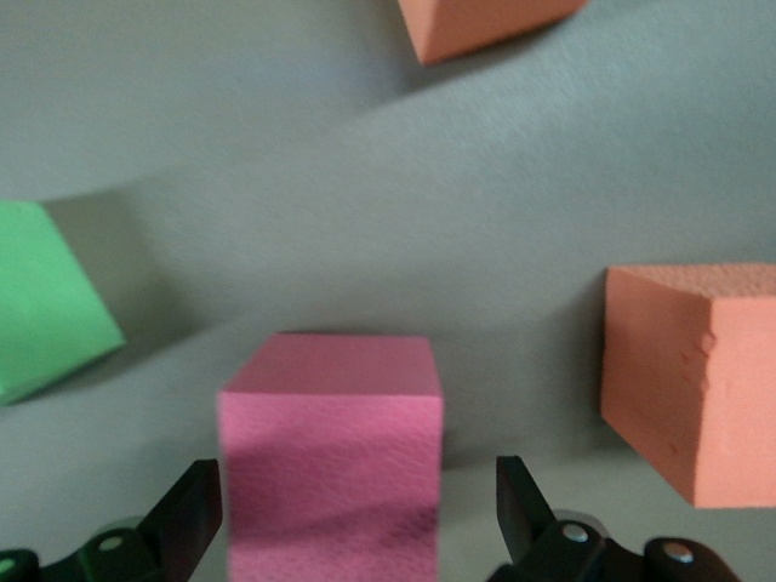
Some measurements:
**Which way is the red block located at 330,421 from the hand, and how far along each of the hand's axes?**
Left: 0.5 centimeters / up: 3.2 centimeters / back: 4.0 centimeters.

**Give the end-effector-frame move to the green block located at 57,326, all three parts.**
Left: 10.1 centimeters / up: 4.9 centimeters / back: 0.2 centimeters.

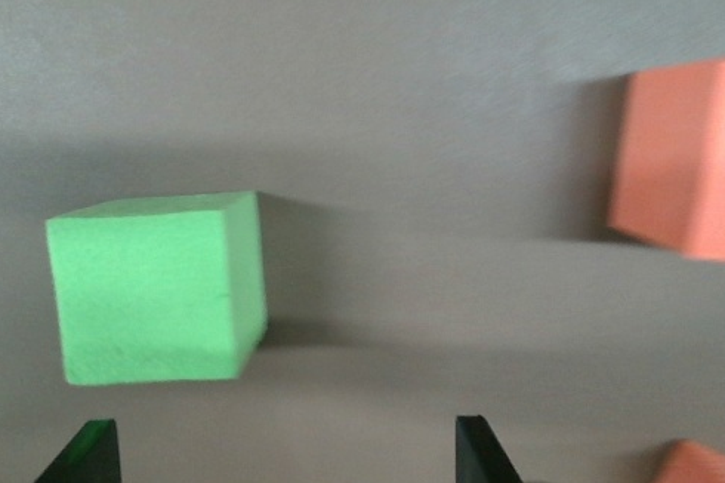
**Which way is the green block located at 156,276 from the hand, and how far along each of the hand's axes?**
Left: 4.4 centimeters / up: 3.8 centimeters / forward: 2.5 centimeters.

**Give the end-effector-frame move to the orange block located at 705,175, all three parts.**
Right: 12.8 centimeters / up: 7.0 centimeters / forward: 1.9 centimeters.

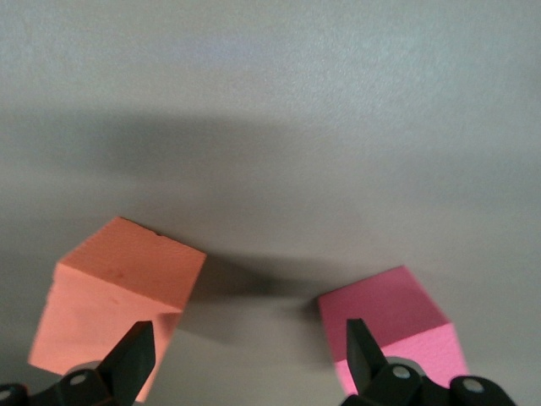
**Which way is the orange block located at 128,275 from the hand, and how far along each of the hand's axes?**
Left: 5.8 centimeters / up: 2.6 centimeters / back: 0.4 centimeters.

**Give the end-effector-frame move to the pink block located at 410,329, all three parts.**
Right: 7.9 centimeters / down: 0.1 centimeters / back: 0.5 centimeters.

